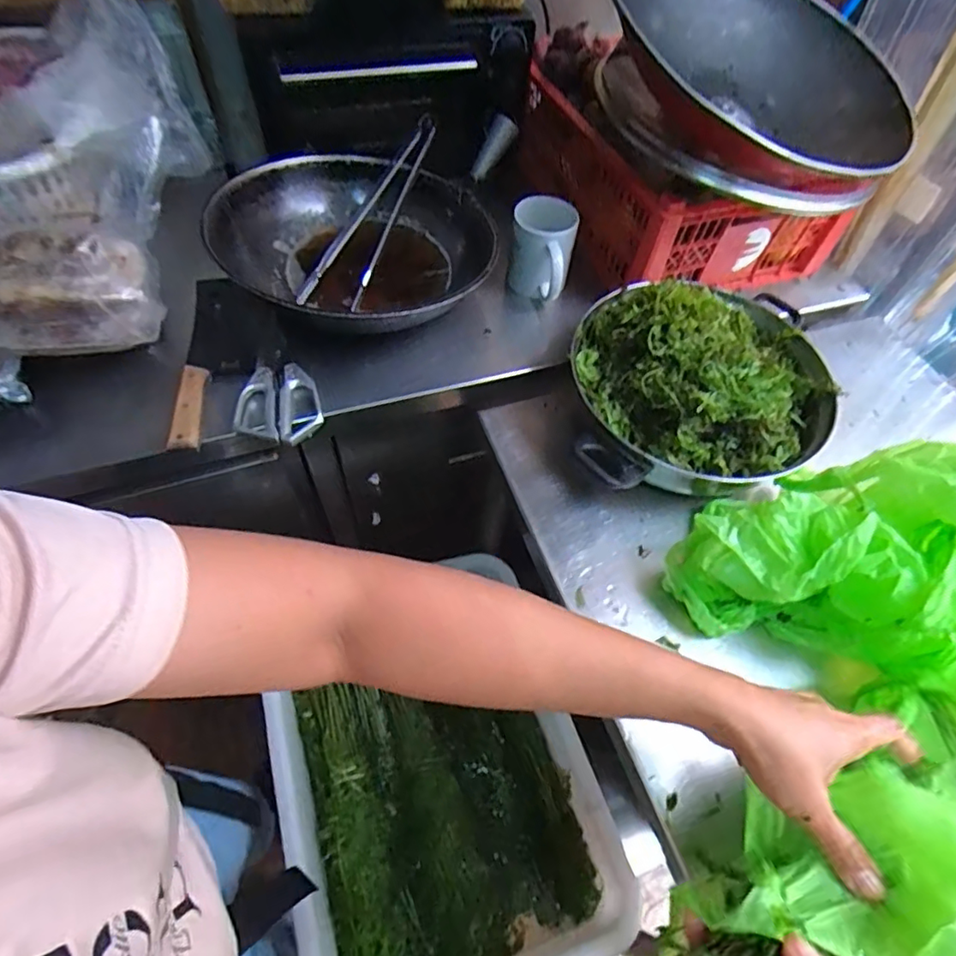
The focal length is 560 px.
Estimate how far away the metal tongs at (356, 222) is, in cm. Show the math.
Edge pixels: (428, 118), (297, 303)
Real size ≈ 30.1 cm
Apparent size = √((428 - 297)² + (303 - 118)²) = 227 px
Depth = focal length × real size / apparent size = 560 × 30.1 / 227 = 74.3 cm
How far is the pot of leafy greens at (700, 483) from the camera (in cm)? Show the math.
Edge pixels: (576, 390), (838, 390)
Real size ≈ 28.3 cm
Apparent size = 838 - 576 = 262 px
Depth = focal length × real size / apparent size = 560 × 28.3 / 262 = 60.5 cm
